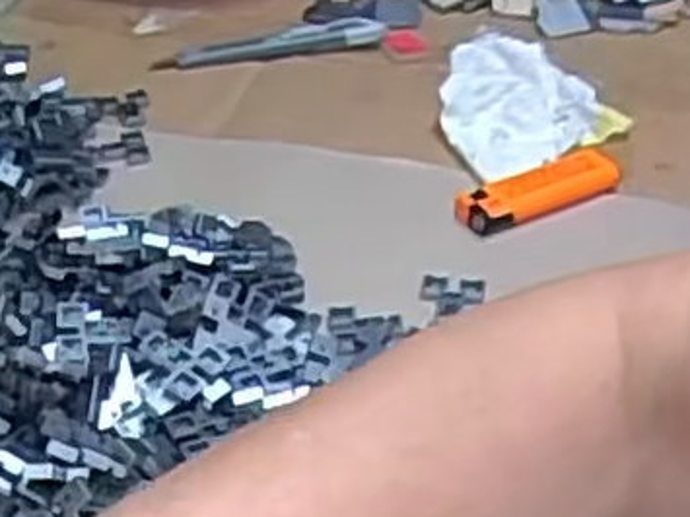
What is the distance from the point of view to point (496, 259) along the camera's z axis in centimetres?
57.0

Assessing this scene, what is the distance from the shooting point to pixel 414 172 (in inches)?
24.26

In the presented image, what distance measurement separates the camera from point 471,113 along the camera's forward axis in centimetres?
64.3

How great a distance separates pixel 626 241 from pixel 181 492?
1.073 feet

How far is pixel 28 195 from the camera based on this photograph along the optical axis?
0.593 meters

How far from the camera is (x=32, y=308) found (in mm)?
514

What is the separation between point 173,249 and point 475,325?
0.207 m

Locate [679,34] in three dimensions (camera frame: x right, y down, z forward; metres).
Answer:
(0.192, -0.129, 0.759)

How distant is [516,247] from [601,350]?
9.78 inches

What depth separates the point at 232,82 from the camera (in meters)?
0.688

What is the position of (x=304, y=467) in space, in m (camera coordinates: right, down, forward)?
(-0.010, 0.053, 0.319)

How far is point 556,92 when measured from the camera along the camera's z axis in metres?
0.661

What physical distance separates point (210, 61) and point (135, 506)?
1.428 ft

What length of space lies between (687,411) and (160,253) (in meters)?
0.252

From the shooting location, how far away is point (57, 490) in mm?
433

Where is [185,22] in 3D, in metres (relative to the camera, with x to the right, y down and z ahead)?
(-0.095, -0.140, 0.754)

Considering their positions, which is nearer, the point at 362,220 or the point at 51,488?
the point at 51,488

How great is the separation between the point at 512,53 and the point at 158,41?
201mm

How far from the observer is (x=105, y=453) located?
448 millimetres

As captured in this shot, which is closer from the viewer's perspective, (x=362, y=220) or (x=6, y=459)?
(x=6, y=459)
